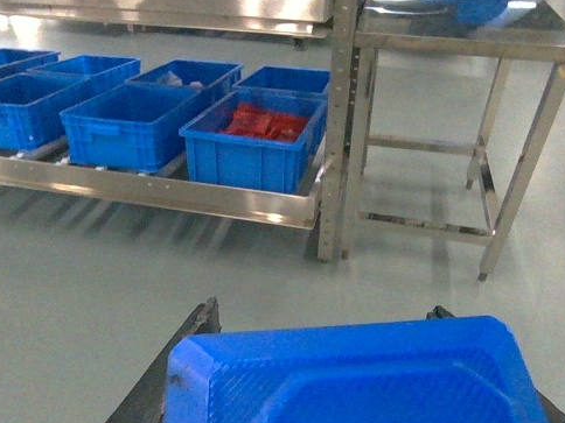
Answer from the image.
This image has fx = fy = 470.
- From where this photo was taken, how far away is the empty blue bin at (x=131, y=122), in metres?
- 1.38 meters
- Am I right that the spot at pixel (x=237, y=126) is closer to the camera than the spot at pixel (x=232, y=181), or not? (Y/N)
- N
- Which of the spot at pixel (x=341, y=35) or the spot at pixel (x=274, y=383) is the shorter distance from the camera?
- The spot at pixel (x=274, y=383)
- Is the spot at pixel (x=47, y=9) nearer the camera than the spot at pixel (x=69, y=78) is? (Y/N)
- Y
